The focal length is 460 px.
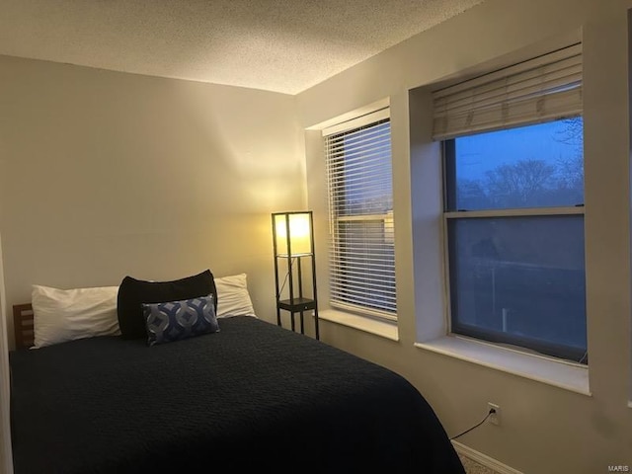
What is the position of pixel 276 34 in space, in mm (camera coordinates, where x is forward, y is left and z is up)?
(2521, 218, 1104)

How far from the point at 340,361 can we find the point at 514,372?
0.84 meters

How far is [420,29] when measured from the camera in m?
2.53

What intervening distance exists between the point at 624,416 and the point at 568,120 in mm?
1298

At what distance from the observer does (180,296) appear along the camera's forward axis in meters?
2.79

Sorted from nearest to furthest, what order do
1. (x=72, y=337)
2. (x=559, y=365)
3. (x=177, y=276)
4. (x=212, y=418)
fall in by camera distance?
1. (x=212, y=418)
2. (x=559, y=365)
3. (x=72, y=337)
4. (x=177, y=276)

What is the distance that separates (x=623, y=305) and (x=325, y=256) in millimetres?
2230

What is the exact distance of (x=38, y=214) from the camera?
9.11ft

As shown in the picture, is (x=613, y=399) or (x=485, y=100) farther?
(x=485, y=100)

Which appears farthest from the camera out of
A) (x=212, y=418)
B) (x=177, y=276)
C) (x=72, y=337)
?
(x=177, y=276)

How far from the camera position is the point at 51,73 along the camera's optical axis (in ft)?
9.25

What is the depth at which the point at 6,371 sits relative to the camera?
761mm

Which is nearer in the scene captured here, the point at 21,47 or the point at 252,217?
the point at 21,47

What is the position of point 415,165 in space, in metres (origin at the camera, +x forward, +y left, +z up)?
(2.71, -0.58, 0.42)

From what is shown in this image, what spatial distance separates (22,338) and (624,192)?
3114mm

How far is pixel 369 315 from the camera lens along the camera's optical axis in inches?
135

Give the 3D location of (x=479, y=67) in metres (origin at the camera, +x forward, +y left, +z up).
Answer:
(2.33, -0.82, 0.85)

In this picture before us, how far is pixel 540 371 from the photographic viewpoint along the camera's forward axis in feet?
7.09

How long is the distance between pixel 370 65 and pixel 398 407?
2079 mm

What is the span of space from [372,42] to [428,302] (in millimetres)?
1564

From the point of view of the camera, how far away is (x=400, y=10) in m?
2.29

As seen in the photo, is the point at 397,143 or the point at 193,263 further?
the point at 193,263

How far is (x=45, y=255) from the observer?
9.19 feet
